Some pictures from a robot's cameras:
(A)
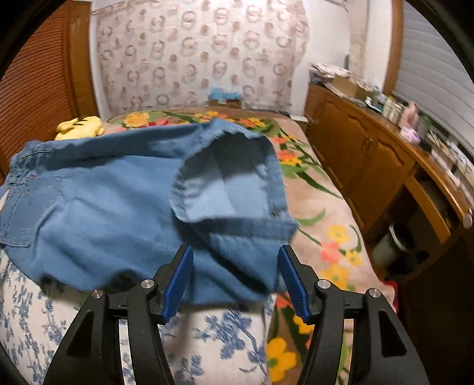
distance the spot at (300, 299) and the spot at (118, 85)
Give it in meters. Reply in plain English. Straight line: 2.33 m.
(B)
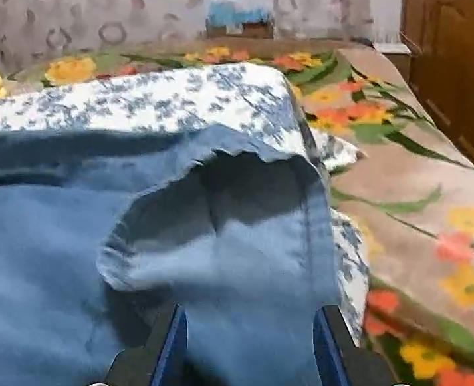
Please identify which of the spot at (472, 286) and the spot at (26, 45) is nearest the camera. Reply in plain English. The spot at (472, 286), I think.
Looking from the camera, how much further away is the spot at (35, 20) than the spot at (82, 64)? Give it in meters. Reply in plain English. Roughly 0.47 m.
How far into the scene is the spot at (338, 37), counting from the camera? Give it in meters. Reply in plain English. Looks like 2.08 m.
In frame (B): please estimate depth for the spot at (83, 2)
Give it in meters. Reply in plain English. Maybe 1.98 m.
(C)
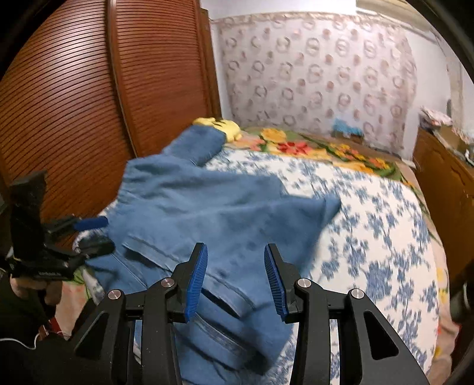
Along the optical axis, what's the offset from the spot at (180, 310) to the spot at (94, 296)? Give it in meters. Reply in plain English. by 0.15 m
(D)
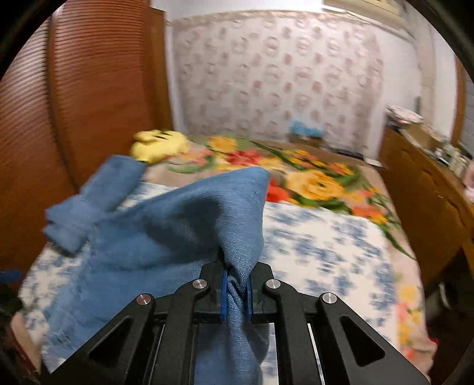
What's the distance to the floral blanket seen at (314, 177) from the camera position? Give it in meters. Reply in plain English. Its depth is about 0.97 m.
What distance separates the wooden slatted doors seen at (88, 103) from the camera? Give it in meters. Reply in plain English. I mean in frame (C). Approximately 0.57 m.
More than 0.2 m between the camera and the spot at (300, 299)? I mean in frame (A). no
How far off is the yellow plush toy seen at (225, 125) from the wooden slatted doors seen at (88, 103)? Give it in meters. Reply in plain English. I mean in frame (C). roughly 0.88 m
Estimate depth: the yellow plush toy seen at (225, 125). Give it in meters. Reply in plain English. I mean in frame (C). Somewhere near 1.22 m.
